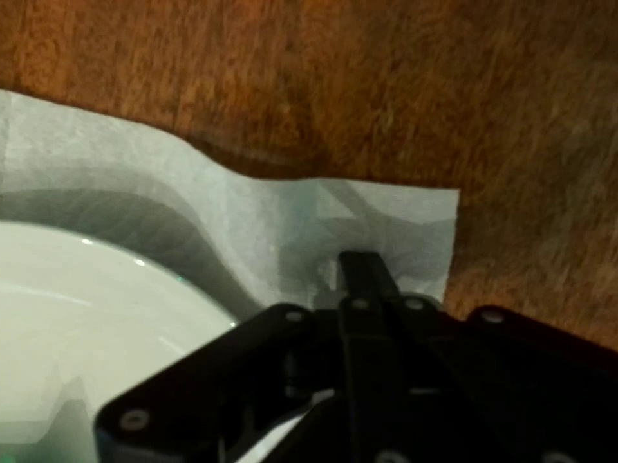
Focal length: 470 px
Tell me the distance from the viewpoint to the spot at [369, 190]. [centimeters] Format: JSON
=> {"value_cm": 16.5}
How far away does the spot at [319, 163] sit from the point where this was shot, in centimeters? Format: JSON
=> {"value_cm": 16.5}
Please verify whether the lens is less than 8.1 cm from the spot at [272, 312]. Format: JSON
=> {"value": false}
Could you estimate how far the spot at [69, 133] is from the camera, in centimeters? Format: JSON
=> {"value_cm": 15.8}
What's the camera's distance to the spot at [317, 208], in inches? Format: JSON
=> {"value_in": 6.5}
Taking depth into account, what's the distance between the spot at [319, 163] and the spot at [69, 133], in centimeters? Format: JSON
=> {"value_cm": 8.8}
